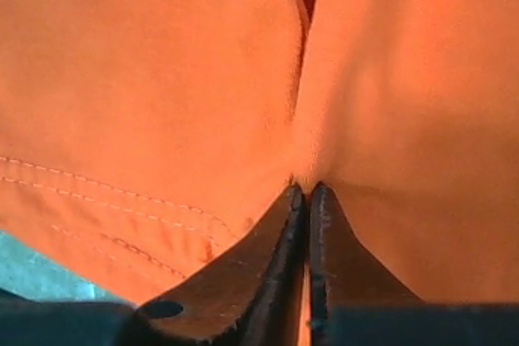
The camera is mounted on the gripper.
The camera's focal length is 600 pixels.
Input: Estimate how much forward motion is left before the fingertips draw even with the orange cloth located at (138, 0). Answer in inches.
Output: 1.4 inches
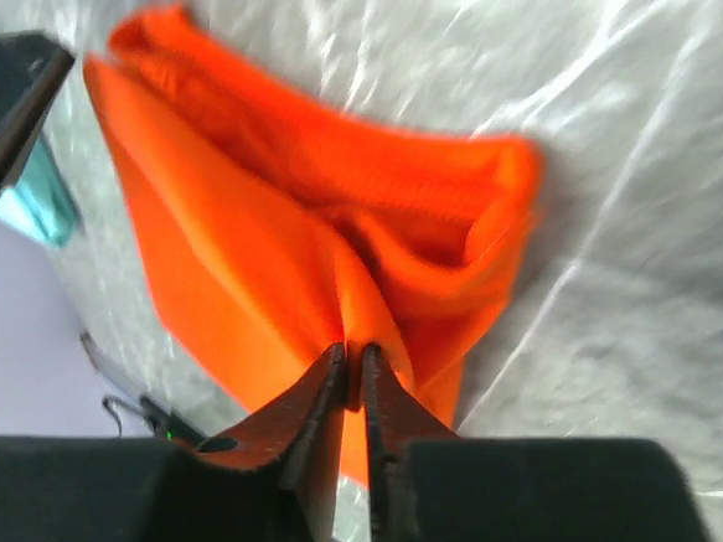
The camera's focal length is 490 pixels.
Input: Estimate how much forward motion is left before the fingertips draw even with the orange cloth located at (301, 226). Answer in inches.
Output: 2.2 inches
